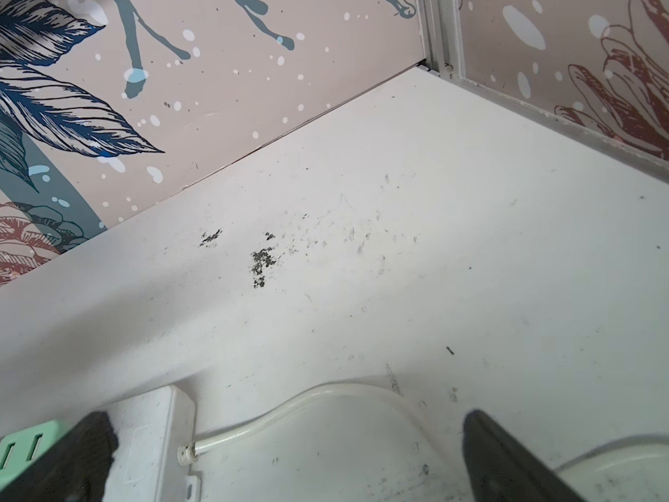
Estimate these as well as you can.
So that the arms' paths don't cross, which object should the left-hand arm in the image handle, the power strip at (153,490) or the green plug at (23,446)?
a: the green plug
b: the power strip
a
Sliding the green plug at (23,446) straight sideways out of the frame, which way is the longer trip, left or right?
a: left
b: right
b
